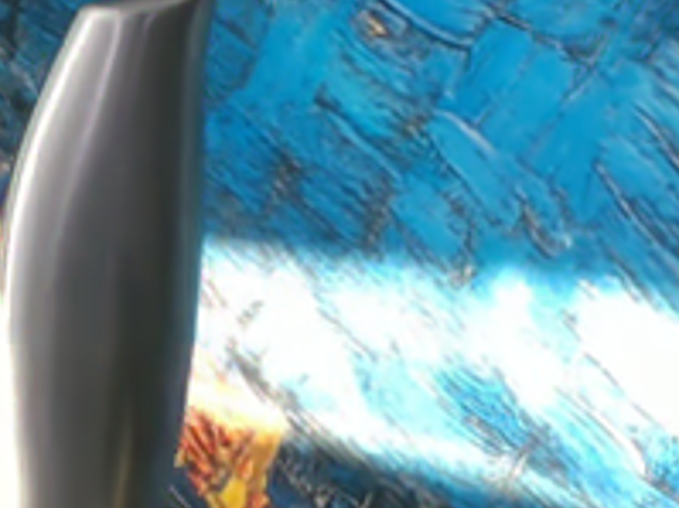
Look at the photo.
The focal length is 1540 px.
From the look of it, the spot at pixel [407, 219] is 37.8 cm from the camera.
From the look of it, the spot at pixel [295, 472] is 40.0 cm from the camera.
From the look of it, the spot at pixel [636, 496] is 35.0 cm from the camera.
From the look of it, the spot at pixel [540, 42] is 35.6 cm from the camera.
From the look of it, the spot at pixel [653, 240] is 34.4 cm from the camera.
